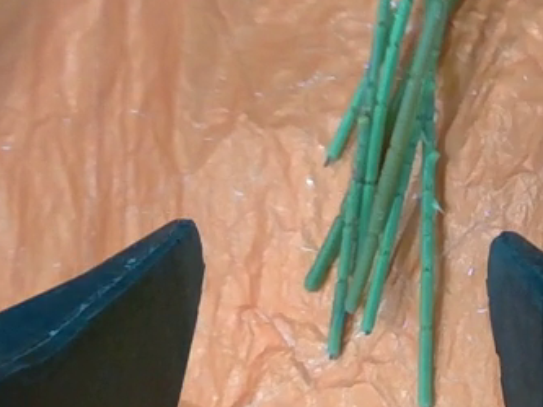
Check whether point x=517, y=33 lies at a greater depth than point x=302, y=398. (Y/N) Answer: N
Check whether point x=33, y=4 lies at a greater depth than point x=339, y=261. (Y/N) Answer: Y
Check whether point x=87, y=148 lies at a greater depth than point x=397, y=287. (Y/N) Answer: Y
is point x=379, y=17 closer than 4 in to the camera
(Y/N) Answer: N
